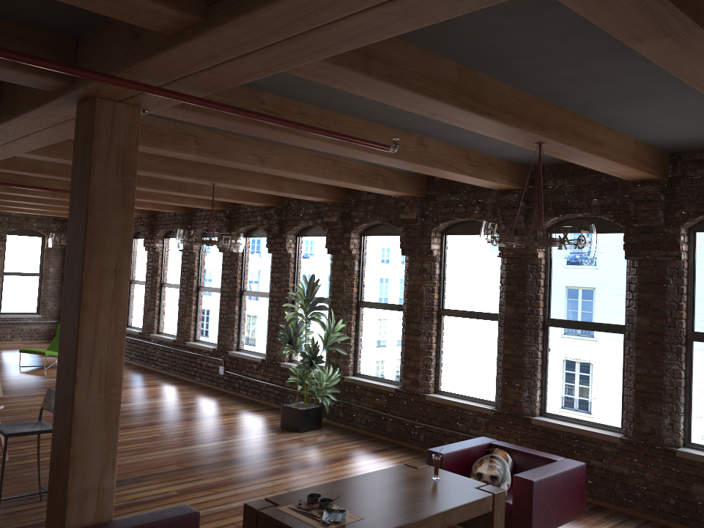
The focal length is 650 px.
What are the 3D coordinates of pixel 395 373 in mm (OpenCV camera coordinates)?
(581, 1440, 8634)

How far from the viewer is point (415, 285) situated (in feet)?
27.0

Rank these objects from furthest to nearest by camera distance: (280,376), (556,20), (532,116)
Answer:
(280,376)
(532,116)
(556,20)

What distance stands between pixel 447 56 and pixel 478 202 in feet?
13.1

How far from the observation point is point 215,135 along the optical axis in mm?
6024

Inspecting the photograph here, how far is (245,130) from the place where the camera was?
4725 mm

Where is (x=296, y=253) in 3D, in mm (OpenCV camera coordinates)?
(-880, -164, 10273)

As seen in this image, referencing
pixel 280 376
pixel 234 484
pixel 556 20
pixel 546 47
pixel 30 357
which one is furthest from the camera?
pixel 30 357

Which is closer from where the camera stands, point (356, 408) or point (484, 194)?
point (484, 194)

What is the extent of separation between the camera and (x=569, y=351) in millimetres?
6861

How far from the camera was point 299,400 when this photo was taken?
385 inches

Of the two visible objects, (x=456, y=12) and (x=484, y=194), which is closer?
(x=456, y=12)

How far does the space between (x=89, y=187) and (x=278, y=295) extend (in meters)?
6.58

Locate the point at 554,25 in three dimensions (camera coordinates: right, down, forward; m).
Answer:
(1.00, -1.18, 3.16)

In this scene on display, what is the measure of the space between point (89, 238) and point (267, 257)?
708cm

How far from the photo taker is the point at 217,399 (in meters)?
10.5

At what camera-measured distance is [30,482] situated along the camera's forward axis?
624 cm

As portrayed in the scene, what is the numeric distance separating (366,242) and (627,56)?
5859 mm

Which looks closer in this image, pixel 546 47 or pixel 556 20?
pixel 556 20

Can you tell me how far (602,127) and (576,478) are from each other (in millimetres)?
2920

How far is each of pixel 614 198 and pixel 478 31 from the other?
3672 mm

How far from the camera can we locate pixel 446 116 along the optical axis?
399 centimetres

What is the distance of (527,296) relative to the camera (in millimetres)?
7069
